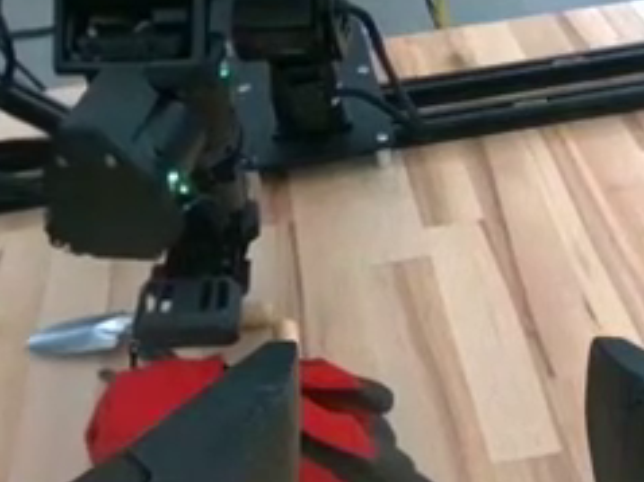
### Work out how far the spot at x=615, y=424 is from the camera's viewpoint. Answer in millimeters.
94

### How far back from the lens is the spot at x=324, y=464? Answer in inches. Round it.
17

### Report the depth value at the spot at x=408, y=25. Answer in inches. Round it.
101

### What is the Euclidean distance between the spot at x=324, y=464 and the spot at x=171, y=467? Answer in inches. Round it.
15

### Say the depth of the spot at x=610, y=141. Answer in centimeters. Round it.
69

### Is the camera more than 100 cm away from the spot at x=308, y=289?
No

